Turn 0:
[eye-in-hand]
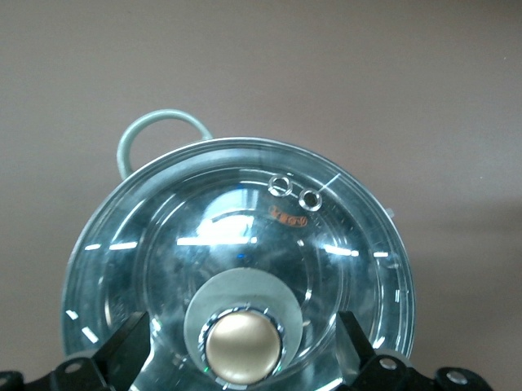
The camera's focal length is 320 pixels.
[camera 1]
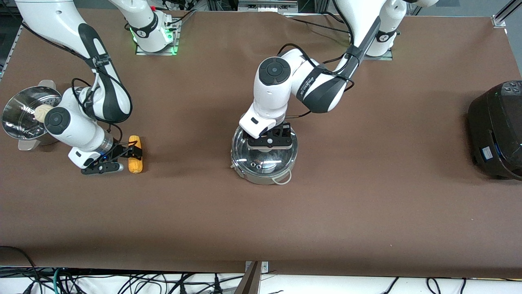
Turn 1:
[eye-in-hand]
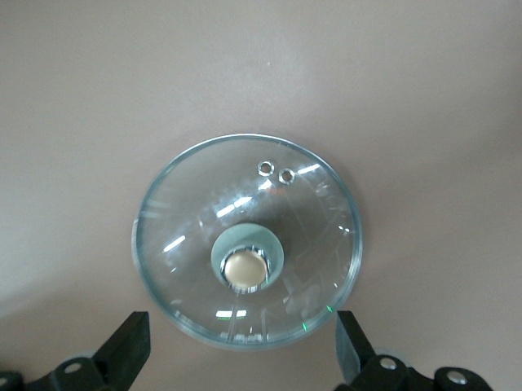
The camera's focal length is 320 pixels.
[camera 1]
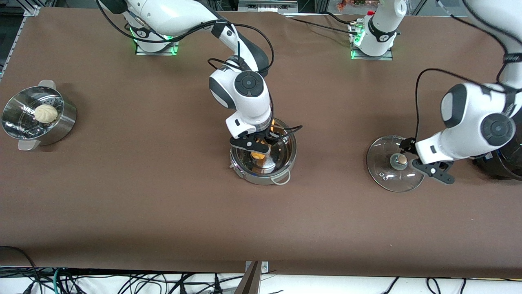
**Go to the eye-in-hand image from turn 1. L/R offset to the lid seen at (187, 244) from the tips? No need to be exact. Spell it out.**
Seven centimetres to the left

